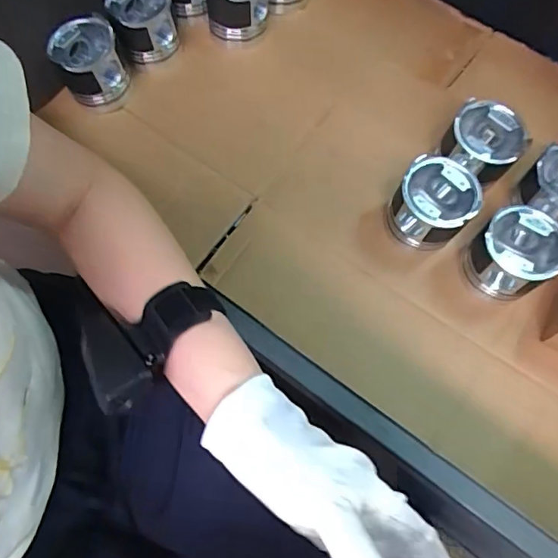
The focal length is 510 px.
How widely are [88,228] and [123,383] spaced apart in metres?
0.123

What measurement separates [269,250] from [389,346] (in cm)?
21.7

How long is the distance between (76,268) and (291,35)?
2.217 feet

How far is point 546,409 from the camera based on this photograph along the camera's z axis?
2.184ft

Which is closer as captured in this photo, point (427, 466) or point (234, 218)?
point (427, 466)

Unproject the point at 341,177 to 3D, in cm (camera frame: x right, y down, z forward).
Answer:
(9.3, -15.1, 76.4)

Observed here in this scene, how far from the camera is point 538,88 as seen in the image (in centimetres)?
86.7

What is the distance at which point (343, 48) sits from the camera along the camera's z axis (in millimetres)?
898

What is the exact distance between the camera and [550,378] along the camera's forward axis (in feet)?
2.203

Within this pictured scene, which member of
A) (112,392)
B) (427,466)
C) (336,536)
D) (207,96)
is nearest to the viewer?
(336,536)

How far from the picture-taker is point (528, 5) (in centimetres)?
92.4

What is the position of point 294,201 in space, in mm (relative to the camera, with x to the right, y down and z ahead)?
(22, -115, 761)

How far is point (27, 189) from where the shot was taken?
354 mm

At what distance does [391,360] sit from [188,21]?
24.70 inches

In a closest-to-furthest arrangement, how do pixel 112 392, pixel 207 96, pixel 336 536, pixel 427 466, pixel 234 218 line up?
1. pixel 336 536
2. pixel 112 392
3. pixel 427 466
4. pixel 234 218
5. pixel 207 96

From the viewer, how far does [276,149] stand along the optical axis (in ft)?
2.559

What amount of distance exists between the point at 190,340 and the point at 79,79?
1.881 ft

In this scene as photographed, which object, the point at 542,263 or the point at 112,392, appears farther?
the point at 542,263

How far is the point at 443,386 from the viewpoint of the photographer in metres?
0.693

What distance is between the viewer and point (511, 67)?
86.4 centimetres

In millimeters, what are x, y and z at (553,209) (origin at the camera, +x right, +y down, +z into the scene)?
(366, -94, 703)

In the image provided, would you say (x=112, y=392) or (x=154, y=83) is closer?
(x=112, y=392)

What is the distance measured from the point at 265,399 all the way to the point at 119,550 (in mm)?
258
